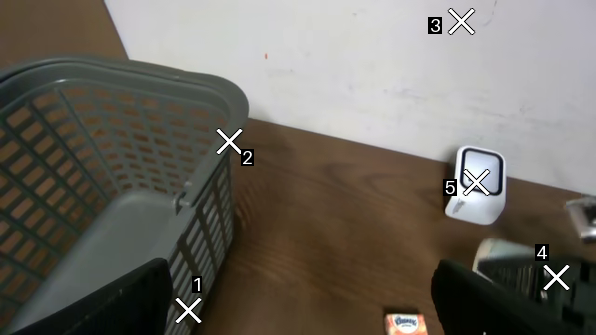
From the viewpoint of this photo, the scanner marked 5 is 21.0 inches away.
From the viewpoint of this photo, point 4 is 11.0 inches away.
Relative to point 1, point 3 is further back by 3.8 inches.
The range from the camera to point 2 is 11.4 inches.
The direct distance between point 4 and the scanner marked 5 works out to 10.8 inches.
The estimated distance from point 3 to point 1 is 21.3 inches.
